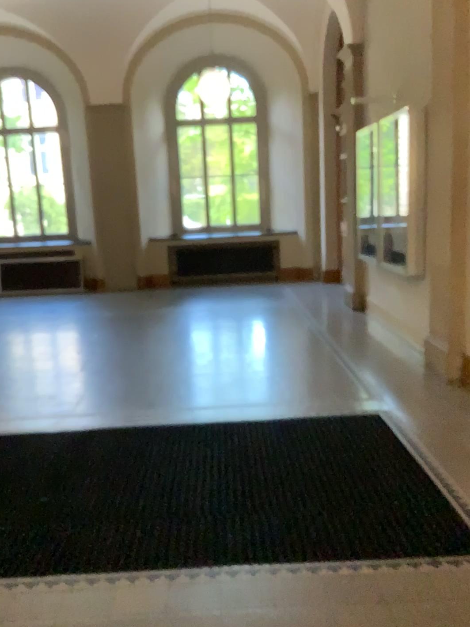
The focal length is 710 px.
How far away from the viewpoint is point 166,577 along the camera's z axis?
2808 millimetres

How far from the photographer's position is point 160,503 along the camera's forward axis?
3532mm

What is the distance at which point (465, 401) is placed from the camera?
497cm

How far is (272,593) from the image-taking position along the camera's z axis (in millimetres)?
2653

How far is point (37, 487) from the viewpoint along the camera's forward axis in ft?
12.5

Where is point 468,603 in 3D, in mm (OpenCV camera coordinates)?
(838, 1041, 2546)

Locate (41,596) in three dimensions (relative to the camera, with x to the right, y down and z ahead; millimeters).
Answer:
(-743, 1086, 2690)

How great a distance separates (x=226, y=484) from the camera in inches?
148

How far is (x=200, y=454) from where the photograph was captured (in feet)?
14.0

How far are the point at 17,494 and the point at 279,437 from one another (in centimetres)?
163

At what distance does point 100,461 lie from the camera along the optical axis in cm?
419

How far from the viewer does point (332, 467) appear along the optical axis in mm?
3915

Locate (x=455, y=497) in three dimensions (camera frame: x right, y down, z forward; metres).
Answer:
(1.06, 0.88, 3.42)
